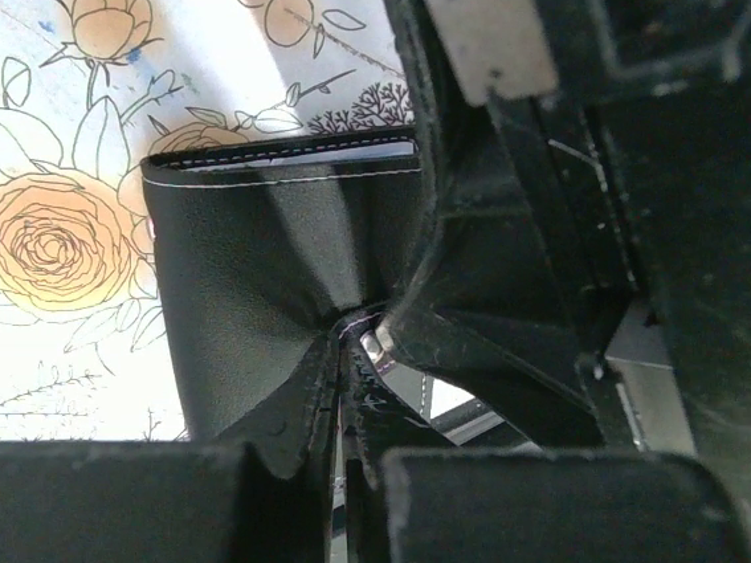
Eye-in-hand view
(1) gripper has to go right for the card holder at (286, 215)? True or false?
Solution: false
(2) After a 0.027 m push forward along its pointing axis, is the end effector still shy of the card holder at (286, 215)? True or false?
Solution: false
